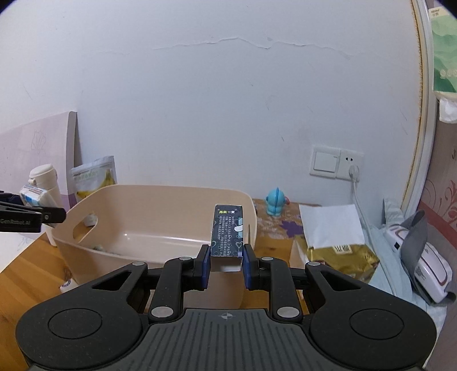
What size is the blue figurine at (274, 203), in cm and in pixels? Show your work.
Actual size ≈ 6.9 cm
Edge pixels: (267, 213), (283, 192)
Apparent size = sqrt((283 - 267)^2 + (213 - 192)^2) = 26 px
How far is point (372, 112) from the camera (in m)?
0.481
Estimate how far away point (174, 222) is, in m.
0.417
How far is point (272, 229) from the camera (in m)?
0.483
